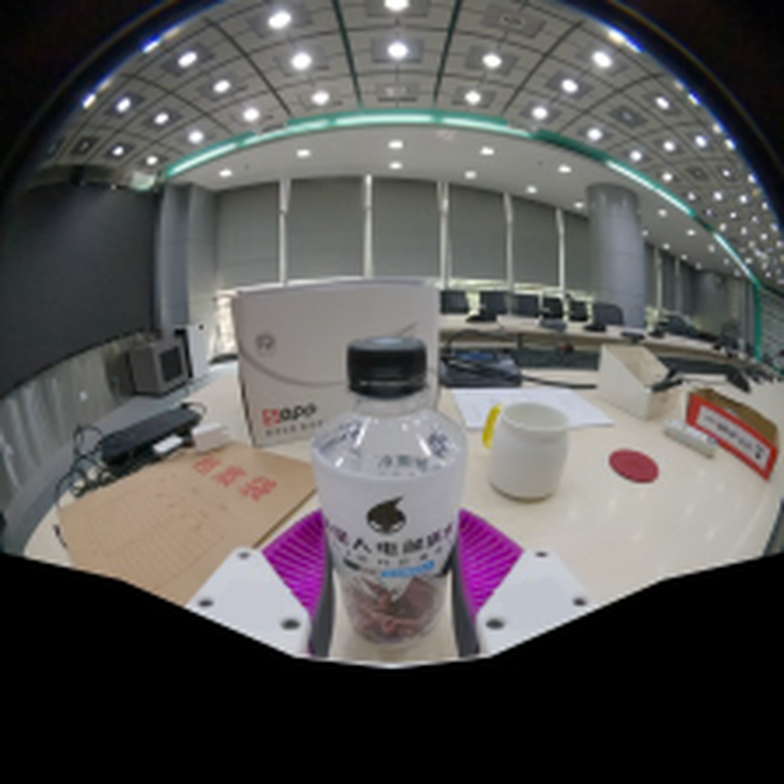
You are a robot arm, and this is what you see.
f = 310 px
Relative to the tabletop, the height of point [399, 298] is 0.199 m.
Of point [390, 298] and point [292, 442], point [292, 442] is lower.
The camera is 0.209 m above the tabletop.
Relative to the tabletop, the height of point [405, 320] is 0.166 m.
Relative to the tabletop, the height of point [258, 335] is 0.163 m.
